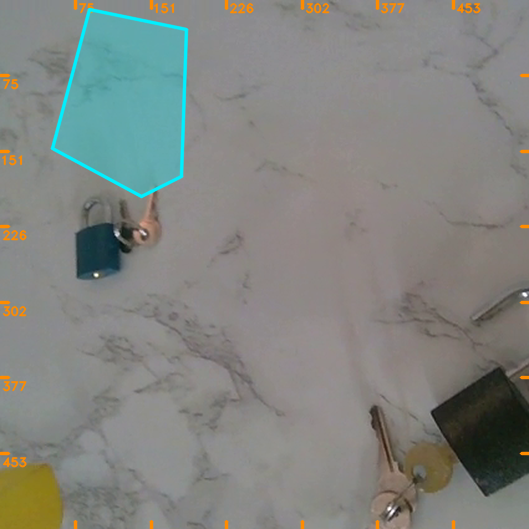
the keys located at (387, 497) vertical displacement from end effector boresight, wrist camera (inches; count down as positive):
2.6
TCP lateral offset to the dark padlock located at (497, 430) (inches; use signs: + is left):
-2.4
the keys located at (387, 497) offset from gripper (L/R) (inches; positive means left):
-1.2
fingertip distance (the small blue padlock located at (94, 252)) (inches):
7.6
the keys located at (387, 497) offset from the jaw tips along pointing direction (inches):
2.4
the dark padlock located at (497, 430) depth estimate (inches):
6.0
